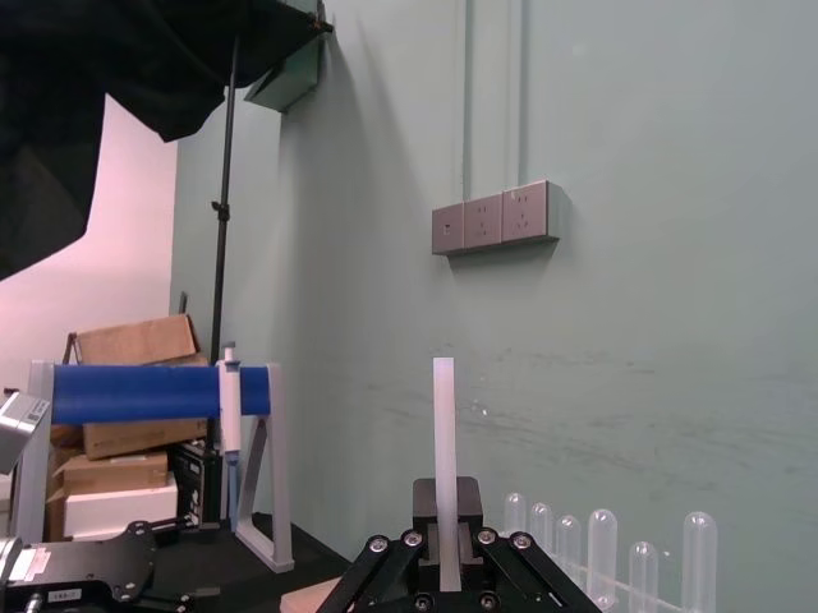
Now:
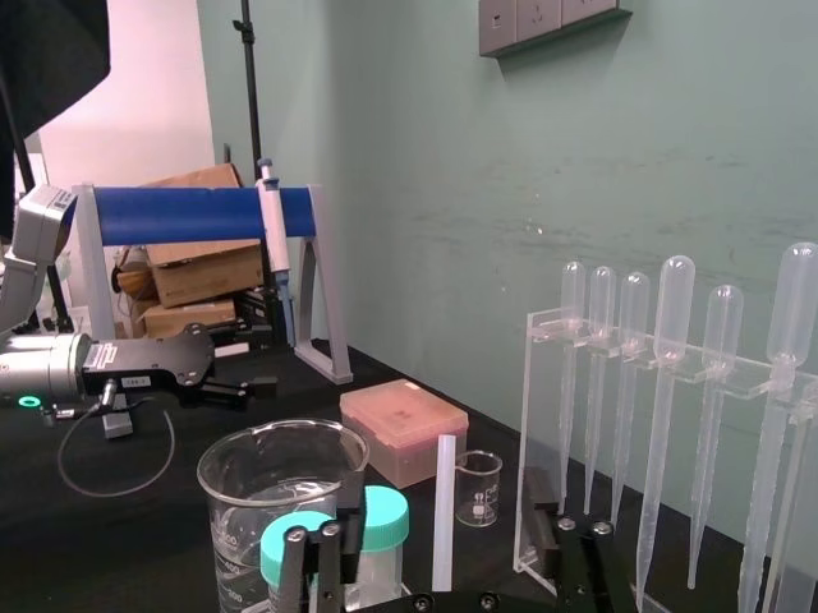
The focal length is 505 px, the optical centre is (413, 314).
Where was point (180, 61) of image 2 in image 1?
[151, 216]
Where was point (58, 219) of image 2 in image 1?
[29, 431]
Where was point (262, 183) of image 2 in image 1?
[224, 364]
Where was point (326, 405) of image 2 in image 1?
[263, 600]
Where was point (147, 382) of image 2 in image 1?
[77, 595]
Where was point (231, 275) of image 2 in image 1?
[170, 427]
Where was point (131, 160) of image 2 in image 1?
[82, 301]
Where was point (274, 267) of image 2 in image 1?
[225, 447]
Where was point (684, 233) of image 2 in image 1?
[614, 427]
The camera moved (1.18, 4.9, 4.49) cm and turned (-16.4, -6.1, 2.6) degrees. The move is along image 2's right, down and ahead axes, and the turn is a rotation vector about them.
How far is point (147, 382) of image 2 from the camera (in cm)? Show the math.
Match in image 1: (77, 595)
Lens distortion: small
Without the rotation = (77, 595) rotated by (16.4, 6.1, -2.6) degrees = (187, 429)
Disparity in y = 429 − 382 = 47 px
Pixels from centre = 429 − 314 = 115 px
Depth = (focal length × move down − pixels from centre × move ahead) ÷ disparity = (505 × 4.9 − 115 × 4.49) ÷ 47 = (2474.5 − 516.35) ÷ 47 = 1958.15 ÷ 47 = 41.7 cm
